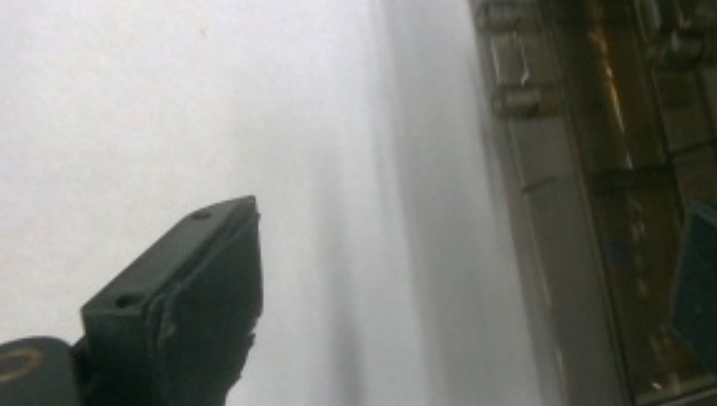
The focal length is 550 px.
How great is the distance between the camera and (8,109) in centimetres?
17.1

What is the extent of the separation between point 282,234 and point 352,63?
0.066 metres

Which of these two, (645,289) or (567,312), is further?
(567,312)

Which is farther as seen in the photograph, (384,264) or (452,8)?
(452,8)

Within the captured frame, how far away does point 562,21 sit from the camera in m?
0.163

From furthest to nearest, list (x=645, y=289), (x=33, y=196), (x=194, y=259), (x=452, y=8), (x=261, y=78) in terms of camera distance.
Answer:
(x=452, y=8) > (x=261, y=78) > (x=33, y=196) > (x=645, y=289) > (x=194, y=259)

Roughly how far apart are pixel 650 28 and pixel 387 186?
9.6cm

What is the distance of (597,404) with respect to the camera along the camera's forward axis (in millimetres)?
167

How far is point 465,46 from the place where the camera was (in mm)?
207

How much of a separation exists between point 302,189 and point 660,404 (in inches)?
4.99

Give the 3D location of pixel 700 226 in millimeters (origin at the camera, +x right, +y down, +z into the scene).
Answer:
(54, 4, 81)

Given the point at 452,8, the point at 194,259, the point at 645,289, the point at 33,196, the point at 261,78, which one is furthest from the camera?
the point at 452,8

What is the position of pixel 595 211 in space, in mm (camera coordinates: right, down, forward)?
(71, 3, 157)

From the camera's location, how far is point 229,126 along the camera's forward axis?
0.602ft

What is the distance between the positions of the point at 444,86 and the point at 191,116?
90mm

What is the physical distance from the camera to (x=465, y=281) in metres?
0.191

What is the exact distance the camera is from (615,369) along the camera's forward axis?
0.157 metres

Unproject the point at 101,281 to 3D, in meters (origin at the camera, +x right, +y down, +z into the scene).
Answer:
(-0.075, 0.023, 0.168)

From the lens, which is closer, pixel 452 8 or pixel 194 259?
pixel 194 259

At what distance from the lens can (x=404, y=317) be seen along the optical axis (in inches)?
7.25

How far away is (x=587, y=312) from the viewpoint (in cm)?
16.8
